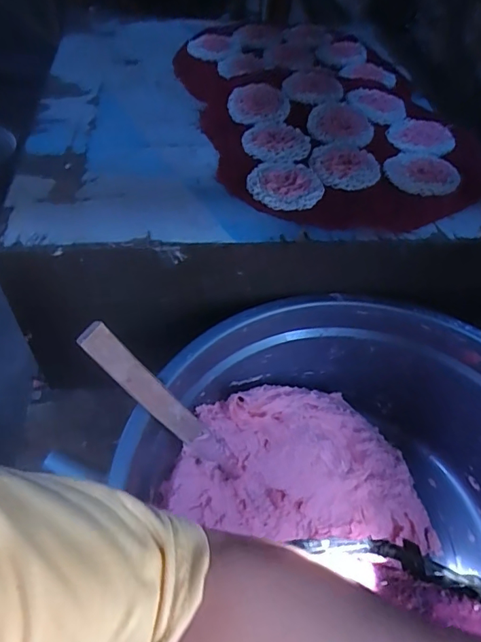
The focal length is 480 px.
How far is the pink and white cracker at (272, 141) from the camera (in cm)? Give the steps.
Edges: (241, 141), (310, 143)
Real size ~ 8.3 cm
Size in the image = sqrt((310 - 241)**2 + (143 - 141)**2) = 69 px
Distance from the camera = focal length * real size / size in the image = 480 * 8.3 / 69 = 57.7 cm
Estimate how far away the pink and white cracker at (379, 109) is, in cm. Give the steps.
Edges: (347, 93), (405, 118)
Real size ~ 8.1 cm
Size in the image = sqrt((405 - 347)**2 + (118 - 93)**2) = 63 px
Distance from the camera = focal length * real size / size in the image = 480 * 8.1 / 63 = 61.7 cm
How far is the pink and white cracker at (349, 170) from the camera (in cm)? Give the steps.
Edges: (308, 161), (380, 174)
Real size ~ 8.3 cm
Size in the image = sqrt((380 - 308)**2 + (174 - 161)**2) = 73 px
Distance from the camera = focal length * real size / size in the image = 480 * 8.3 / 73 = 54.6 cm
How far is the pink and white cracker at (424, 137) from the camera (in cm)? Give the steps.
Edges: (386, 131), (455, 141)
Real size ~ 8.6 cm
Size in the image = sqrt((455 - 386)**2 + (141 - 131)**2) = 70 px
Distance from the camera = focal length * real size / size in the image = 480 * 8.6 / 70 = 59.0 cm
